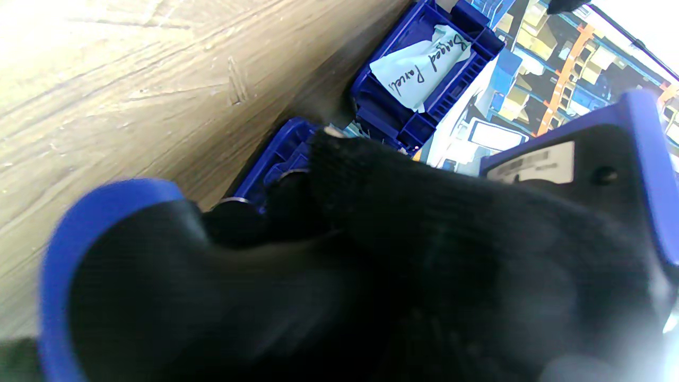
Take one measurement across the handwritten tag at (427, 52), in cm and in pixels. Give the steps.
Physical size ~ 12.6 cm
Edges: (391, 94), (450, 27)
Size in pixels = sqrt((450 - 391)**2 + (94 - 27)**2) = 89 px
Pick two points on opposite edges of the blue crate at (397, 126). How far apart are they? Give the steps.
Physical size ~ 13.0 cm
Edges: (384, 41), (456, 100)
Size in pixels = sqrt((456 - 384)**2 + (100 - 41)**2) = 93 px
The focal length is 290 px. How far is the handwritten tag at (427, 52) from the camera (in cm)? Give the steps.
Depth = focal length * physical size / size in pixels = 290 * 12.6 / 89 = 41.1 cm
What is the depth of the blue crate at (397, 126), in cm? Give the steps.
Depth = focal length * physical size / size in pixels = 290 * 13.0 / 93 = 40.5 cm
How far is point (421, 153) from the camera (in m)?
0.685
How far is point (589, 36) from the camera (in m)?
0.924
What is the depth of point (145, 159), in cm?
18.9
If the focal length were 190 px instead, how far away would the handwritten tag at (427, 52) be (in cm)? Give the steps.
Depth = focal length * physical size / size in pixels = 190 * 12.6 / 89 = 26.9 cm
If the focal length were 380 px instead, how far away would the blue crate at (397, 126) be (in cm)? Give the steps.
Depth = focal length * physical size / size in pixels = 380 * 13.0 / 93 = 53.1 cm
